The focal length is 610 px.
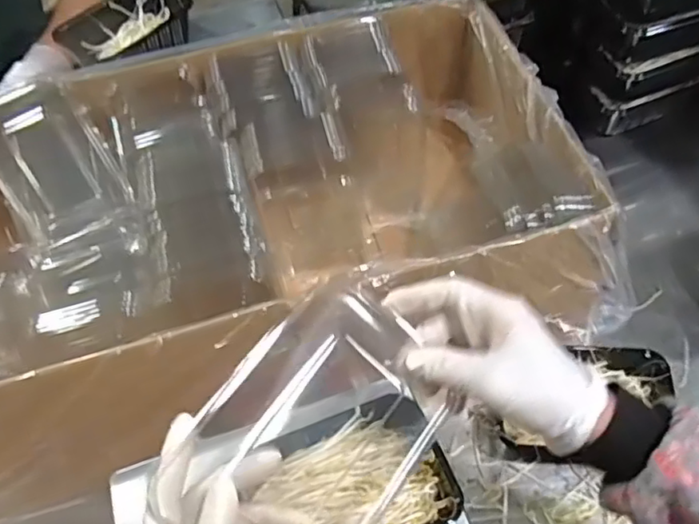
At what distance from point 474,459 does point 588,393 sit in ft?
1.09

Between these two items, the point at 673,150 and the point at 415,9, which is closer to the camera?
the point at 415,9

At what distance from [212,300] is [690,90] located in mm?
796

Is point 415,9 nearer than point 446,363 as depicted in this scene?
No

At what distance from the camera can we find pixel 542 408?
339mm

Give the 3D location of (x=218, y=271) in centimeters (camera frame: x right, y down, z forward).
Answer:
(-13.0, 1.1, 62.1)

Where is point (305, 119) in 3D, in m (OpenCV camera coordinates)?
(-0.049, -0.167, 0.737)

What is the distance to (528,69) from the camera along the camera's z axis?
0.72 meters

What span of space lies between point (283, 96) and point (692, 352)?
23.34 inches

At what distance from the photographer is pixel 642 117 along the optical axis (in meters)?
0.93

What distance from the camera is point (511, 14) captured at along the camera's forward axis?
3.013 feet

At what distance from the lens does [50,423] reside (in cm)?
59.2

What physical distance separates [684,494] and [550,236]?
305mm

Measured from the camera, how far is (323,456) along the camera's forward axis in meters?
0.49

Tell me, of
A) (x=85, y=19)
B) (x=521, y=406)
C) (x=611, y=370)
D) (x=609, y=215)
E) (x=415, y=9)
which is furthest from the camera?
(x=85, y=19)

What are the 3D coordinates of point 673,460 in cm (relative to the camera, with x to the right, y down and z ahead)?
(17.9, 11.0, 31.8)

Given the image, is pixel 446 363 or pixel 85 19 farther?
pixel 85 19

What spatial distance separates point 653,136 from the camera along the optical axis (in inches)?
37.52

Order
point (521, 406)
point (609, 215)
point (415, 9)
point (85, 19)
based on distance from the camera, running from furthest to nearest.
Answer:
1. point (85, 19)
2. point (415, 9)
3. point (609, 215)
4. point (521, 406)

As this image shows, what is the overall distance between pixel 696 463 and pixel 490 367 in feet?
0.41

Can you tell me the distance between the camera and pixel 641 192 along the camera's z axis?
92.5cm

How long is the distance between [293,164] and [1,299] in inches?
13.55

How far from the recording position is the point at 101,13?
0.94 meters
